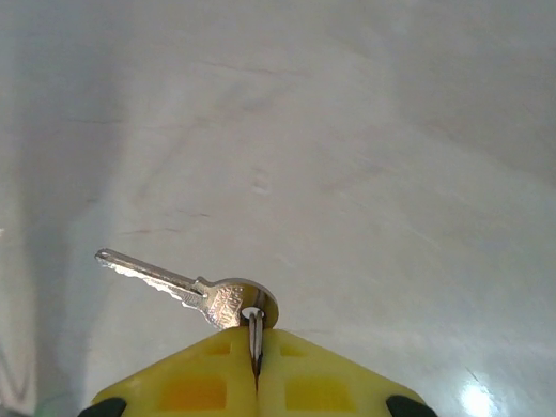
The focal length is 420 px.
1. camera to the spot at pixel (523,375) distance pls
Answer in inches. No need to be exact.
6 inches.
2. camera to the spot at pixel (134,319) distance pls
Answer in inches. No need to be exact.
10 inches.
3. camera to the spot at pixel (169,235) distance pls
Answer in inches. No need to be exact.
9 inches.
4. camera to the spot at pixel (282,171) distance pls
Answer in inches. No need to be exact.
7 inches.
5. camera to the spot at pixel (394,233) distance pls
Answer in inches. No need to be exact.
7 inches.
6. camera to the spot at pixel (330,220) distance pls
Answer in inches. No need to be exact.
7 inches.
